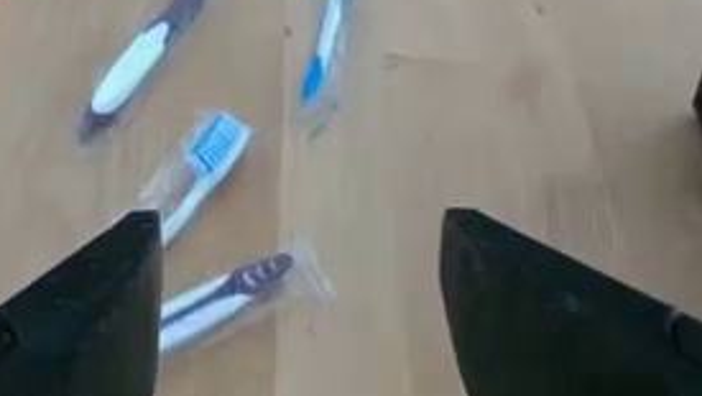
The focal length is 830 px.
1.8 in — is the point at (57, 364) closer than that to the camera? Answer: no
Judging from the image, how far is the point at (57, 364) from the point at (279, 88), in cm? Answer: 30.7 cm
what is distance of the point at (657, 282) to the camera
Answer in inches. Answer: 13.6 in
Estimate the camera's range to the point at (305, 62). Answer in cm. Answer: 37.8 cm
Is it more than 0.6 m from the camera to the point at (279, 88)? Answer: no
